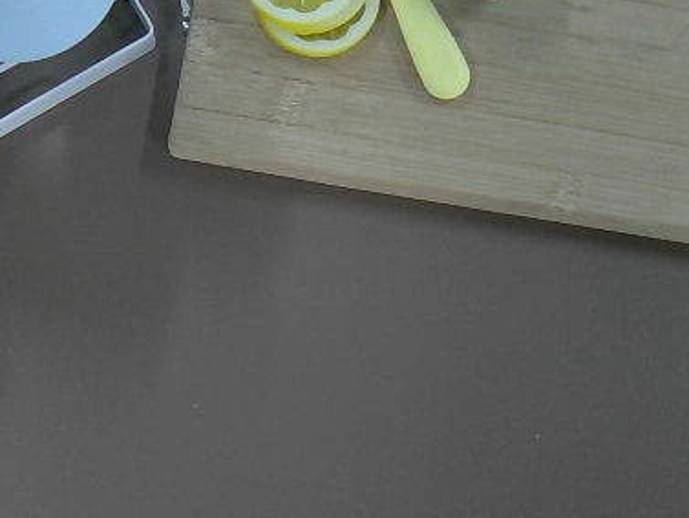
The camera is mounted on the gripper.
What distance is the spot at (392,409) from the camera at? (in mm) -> It's about 397 mm away.
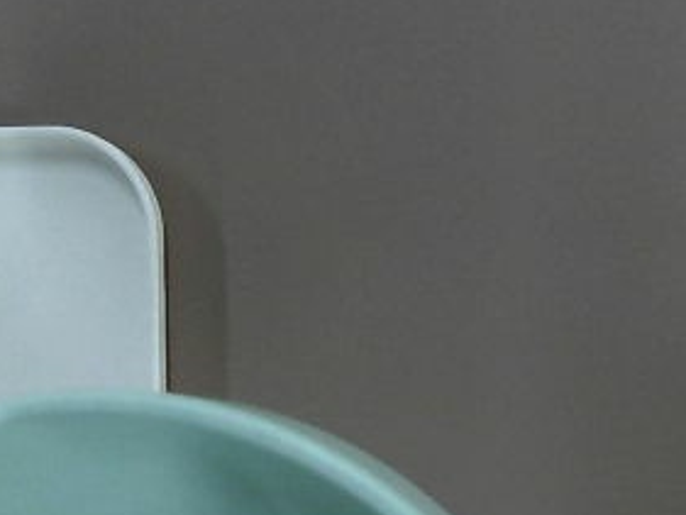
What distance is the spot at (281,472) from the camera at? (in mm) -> It's about 205 mm away.
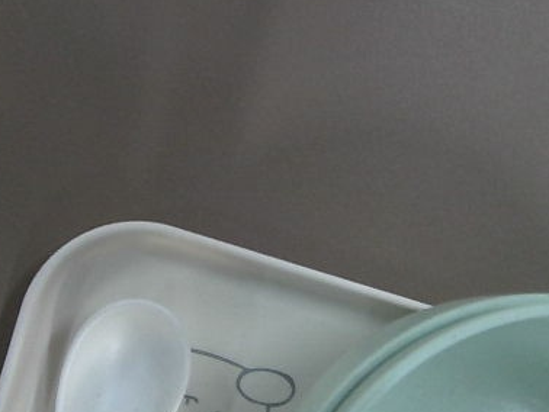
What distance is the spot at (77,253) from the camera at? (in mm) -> It's about 194 mm away.
